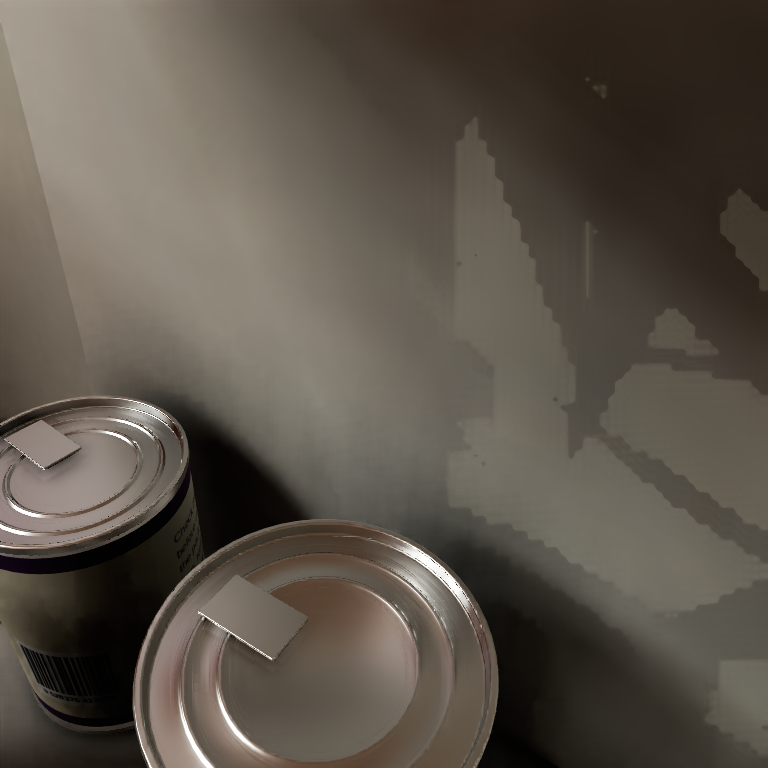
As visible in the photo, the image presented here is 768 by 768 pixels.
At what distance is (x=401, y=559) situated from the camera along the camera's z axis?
7.13 inches

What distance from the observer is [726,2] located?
0.11 m

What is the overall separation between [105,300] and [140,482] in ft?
0.25

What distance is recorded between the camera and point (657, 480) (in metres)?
0.16

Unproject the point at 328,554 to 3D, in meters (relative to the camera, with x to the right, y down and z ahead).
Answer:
(-0.015, 0.047, 0.180)

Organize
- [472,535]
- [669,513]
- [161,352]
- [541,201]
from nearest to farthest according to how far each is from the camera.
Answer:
1. [541,201]
2. [669,513]
3. [472,535]
4. [161,352]

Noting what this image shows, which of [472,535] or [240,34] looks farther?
[472,535]

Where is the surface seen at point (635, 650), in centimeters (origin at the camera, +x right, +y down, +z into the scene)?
(7.5, 8.0, 19.6)

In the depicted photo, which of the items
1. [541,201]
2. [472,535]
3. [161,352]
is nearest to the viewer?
[541,201]

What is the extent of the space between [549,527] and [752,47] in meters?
0.13

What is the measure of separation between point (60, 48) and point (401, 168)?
0.390 ft

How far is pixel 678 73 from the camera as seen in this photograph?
0.392ft

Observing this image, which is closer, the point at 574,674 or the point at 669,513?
the point at 669,513

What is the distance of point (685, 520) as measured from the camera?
16.5cm

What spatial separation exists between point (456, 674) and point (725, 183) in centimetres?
12.1

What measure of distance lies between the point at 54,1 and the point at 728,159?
0.609 ft

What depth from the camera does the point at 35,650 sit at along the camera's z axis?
21.7 centimetres

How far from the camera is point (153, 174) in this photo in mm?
202

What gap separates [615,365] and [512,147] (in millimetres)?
55

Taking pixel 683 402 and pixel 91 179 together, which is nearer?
pixel 683 402

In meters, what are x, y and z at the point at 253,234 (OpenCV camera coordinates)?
(-0.039, -0.044, 0.193)

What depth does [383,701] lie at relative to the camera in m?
0.15

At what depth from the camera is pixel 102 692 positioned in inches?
9.09
